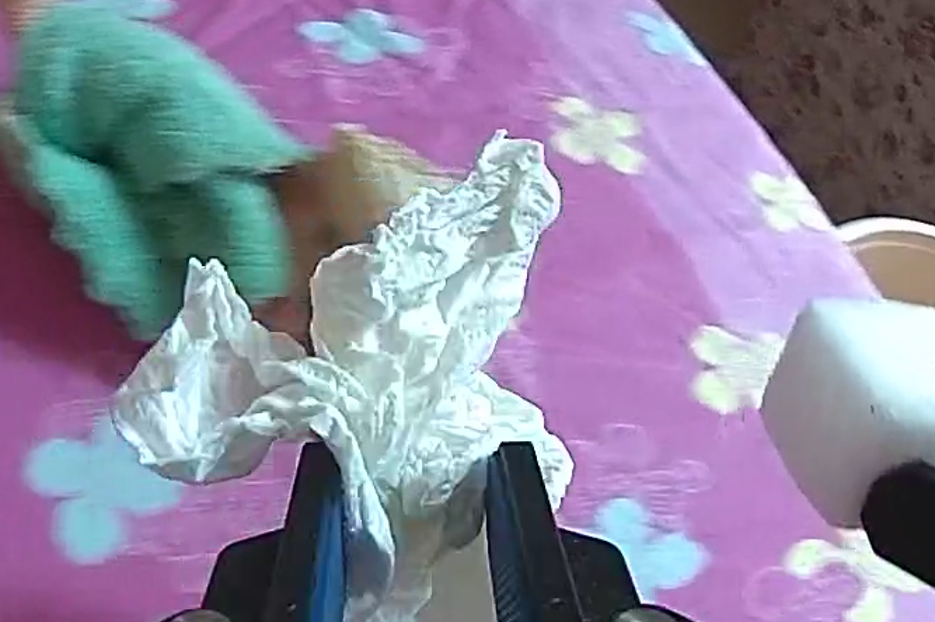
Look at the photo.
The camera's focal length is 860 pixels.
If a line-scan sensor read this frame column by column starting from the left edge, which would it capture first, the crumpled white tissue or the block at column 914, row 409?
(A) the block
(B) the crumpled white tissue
(B) the crumpled white tissue
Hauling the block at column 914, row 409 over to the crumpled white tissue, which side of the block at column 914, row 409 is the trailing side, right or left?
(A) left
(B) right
(B) right
